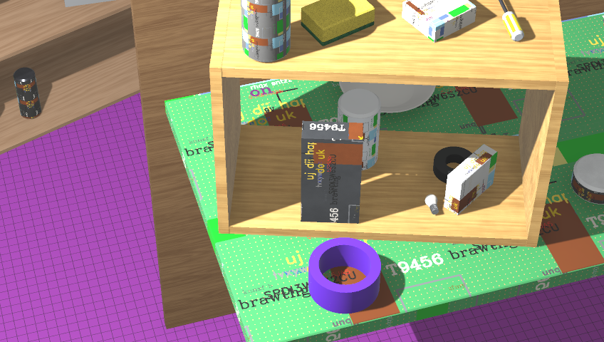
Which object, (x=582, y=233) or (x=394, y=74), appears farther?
(x=582, y=233)

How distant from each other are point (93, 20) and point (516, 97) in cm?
134.6

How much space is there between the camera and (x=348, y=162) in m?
1.977

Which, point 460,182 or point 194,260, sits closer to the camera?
point 460,182

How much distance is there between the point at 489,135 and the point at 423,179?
150mm

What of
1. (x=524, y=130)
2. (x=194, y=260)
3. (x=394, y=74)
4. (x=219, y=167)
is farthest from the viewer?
(x=194, y=260)

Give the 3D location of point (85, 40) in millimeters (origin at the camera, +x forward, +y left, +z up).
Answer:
(3651, 582, 349)

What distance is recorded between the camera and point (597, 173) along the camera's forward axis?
2.122 meters

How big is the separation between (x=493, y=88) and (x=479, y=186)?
0.907 ft

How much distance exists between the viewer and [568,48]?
7.823 feet

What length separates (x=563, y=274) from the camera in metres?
2.028

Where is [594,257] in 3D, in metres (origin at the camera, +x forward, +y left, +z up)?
(2.047, -0.440, -0.130)

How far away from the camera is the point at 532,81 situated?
5.988 ft

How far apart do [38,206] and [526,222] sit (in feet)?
5.028

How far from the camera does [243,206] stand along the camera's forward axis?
2.093 m

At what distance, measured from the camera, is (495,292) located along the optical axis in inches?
79.00

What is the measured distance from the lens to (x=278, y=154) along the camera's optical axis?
85.59 inches
